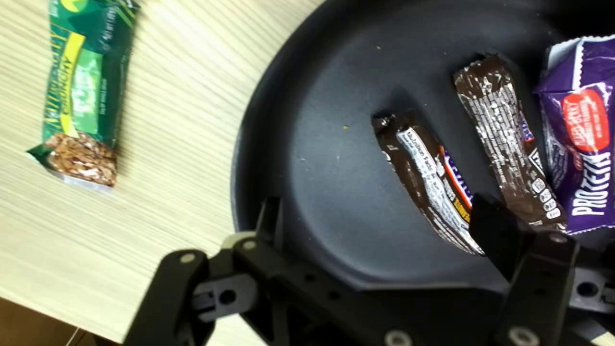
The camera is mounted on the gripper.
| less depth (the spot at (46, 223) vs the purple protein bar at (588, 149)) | purple protein bar at (588, 149) |
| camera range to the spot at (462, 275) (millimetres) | 289 |
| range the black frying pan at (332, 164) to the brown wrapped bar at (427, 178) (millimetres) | 66 |
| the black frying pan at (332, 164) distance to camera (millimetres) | 252 |
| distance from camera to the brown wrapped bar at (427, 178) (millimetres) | 226 |
